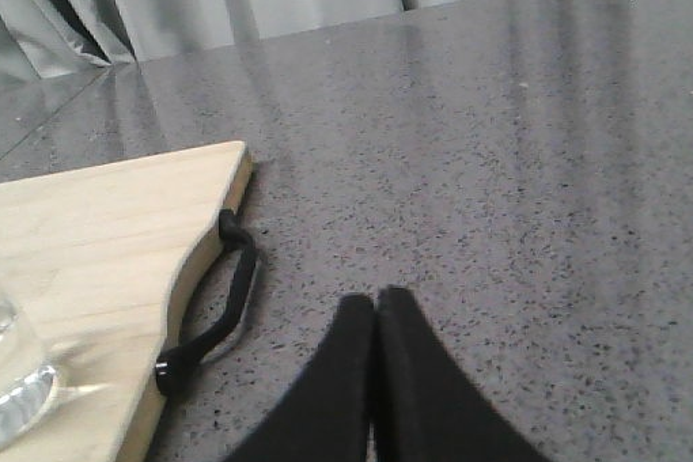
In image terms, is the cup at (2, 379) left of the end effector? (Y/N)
Y
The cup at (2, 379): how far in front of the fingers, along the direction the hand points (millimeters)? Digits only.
74
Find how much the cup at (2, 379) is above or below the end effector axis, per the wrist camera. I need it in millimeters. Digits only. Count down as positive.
+66
